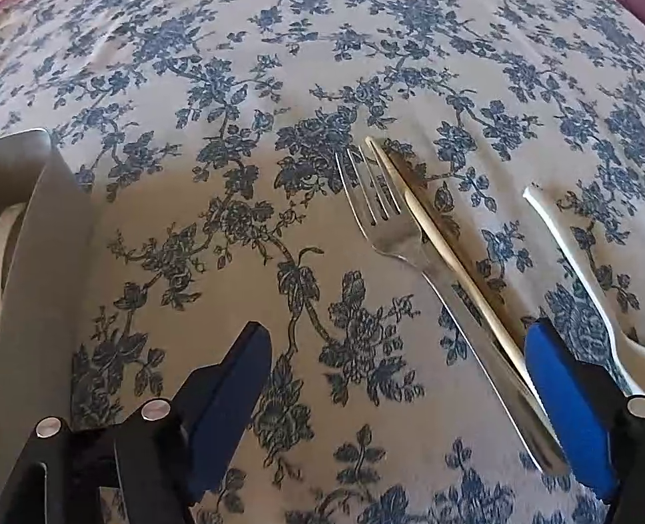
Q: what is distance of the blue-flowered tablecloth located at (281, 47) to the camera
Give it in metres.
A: 0.282 m
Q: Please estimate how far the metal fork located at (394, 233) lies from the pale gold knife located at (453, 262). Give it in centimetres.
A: 3.2 cm
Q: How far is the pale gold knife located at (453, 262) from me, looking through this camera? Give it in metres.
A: 0.180 m
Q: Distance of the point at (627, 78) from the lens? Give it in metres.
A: 0.266 m
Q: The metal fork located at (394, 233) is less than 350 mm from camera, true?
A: Yep
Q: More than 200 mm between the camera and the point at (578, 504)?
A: Nope
